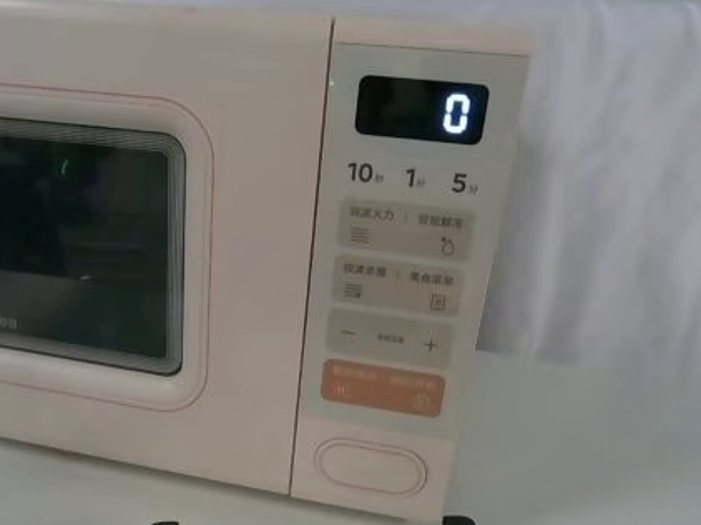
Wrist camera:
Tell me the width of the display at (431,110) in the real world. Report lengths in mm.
That'd be about 23 mm.
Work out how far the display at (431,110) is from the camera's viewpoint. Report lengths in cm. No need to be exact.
Maybe 27 cm.
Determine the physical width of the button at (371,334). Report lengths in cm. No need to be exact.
I'd say 2 cm.
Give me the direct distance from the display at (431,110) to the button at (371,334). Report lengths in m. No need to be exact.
Just about 0.10 m.
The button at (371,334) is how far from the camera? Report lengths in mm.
Somewhere near 309 mm.
